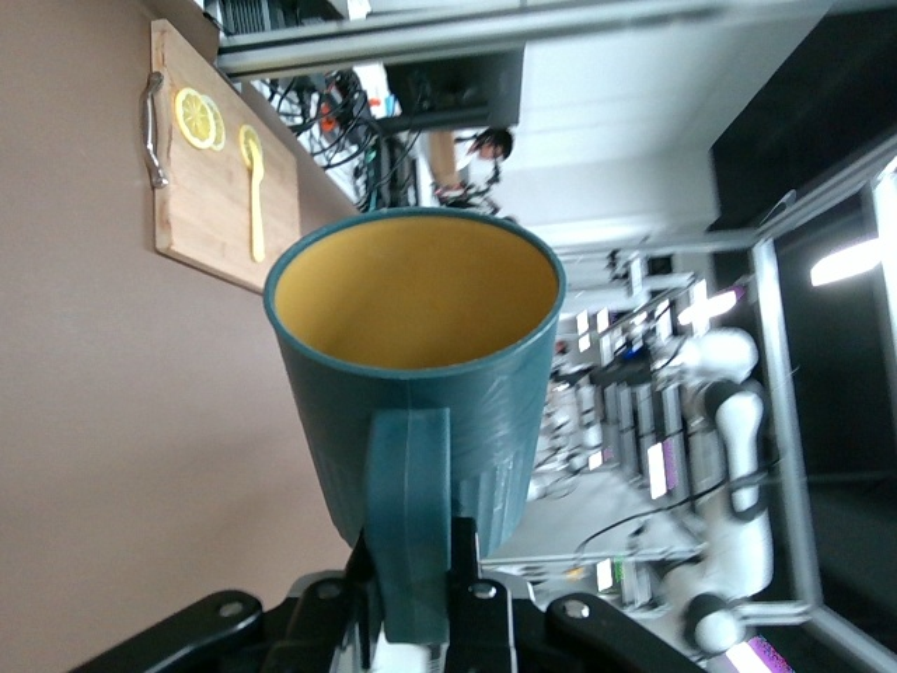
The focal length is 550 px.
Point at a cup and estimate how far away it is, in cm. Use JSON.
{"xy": [412, 316], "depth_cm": 17.9}
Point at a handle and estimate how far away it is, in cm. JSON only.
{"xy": [407, 501], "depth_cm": 10.4}
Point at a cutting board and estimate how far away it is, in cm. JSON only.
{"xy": [203, 216], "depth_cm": 57.8}
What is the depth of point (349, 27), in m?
0.647
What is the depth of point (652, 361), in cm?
102.4
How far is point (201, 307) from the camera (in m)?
0.583
